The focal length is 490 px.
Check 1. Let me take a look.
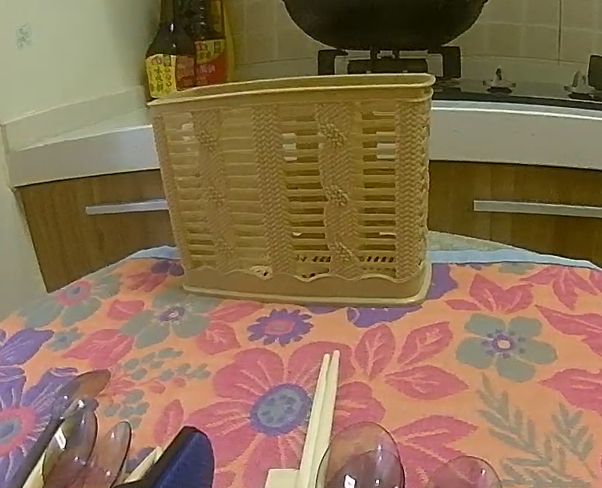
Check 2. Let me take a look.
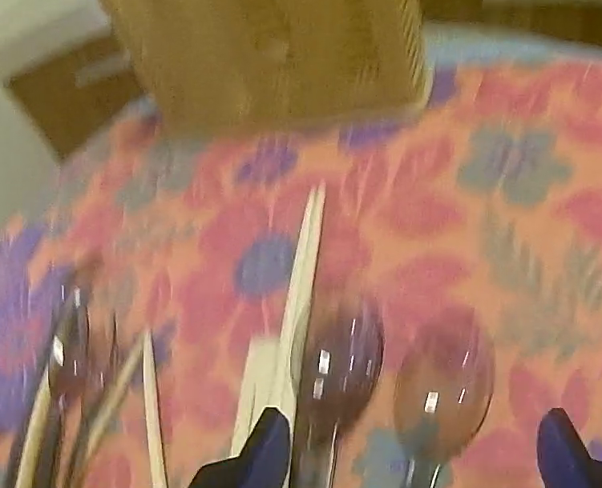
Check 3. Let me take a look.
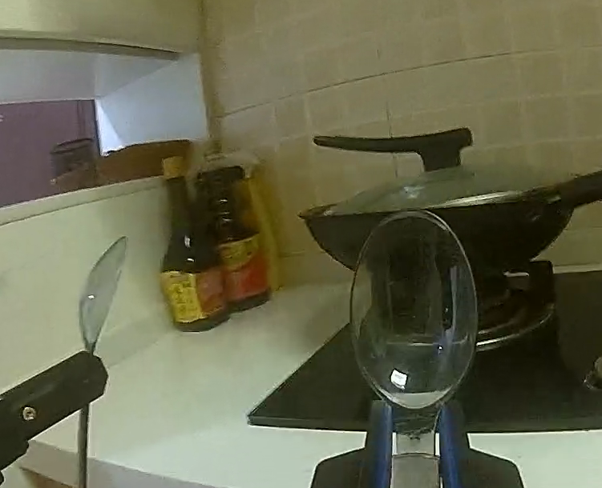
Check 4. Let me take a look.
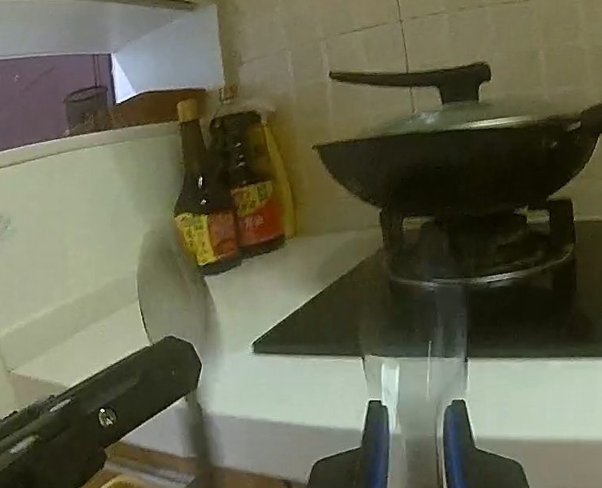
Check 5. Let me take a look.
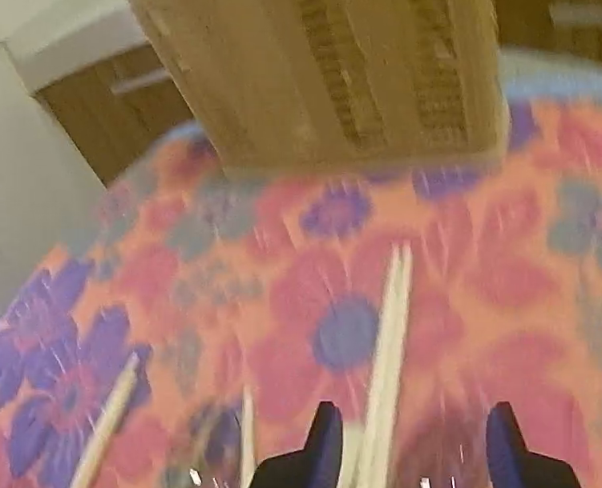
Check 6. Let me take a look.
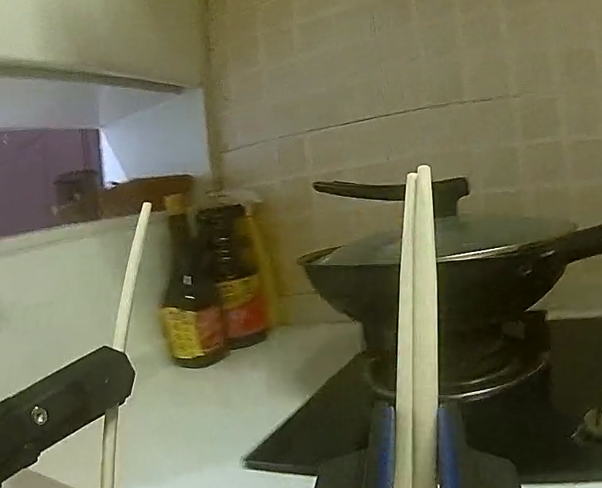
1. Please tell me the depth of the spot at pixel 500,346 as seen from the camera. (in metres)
0.512 m
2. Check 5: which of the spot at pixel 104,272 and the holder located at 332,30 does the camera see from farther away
the spot at pixel 104,272
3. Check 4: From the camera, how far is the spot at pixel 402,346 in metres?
0.354 m
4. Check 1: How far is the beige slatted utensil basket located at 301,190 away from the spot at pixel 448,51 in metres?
0.526 m
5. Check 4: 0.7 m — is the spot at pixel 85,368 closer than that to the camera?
yes
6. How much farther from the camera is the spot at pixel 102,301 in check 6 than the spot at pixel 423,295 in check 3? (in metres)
0.583 m
